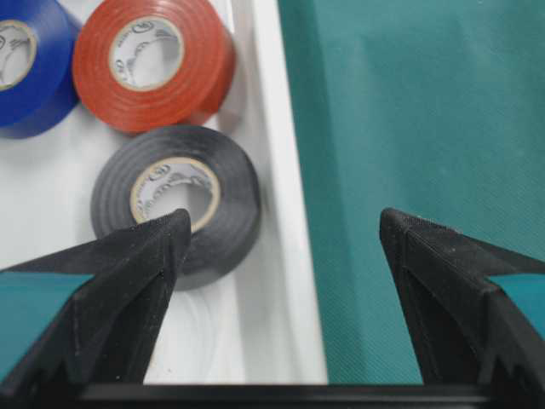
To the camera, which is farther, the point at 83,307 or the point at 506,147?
the point at 506,147

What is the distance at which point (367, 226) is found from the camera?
23.7cm

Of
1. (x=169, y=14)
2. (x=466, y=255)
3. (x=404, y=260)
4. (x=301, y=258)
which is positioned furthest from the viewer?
(x=169, y=14)

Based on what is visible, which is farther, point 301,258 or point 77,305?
point 301,258

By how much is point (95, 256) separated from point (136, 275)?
12 millimetres

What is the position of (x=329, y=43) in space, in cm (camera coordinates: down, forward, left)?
(-7.4, 25.5, -3.1)

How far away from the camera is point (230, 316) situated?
0.794 feet

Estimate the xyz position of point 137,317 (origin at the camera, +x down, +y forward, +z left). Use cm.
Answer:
(2.9, 13.4, 3.1)

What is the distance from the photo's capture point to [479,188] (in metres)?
0.230

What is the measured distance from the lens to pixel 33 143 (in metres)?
0.278

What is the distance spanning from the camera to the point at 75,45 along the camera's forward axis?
26.2cm

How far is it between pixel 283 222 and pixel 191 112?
74 mm

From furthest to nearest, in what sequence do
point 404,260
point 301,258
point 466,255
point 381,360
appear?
point 381,360, point 301,258, point 404,260, point 466,255

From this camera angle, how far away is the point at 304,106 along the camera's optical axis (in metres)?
0.252

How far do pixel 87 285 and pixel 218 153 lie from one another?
13.9 centimetres

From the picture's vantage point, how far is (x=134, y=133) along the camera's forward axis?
24.9 centimetres

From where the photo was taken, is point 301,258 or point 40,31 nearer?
point 301,258

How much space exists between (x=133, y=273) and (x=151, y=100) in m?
0.141

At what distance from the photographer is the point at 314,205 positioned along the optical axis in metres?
0.243

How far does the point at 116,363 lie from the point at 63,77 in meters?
0.175

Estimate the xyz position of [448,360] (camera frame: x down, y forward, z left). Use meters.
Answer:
(0.037, 0.124, -0.042)

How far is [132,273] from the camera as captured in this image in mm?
121
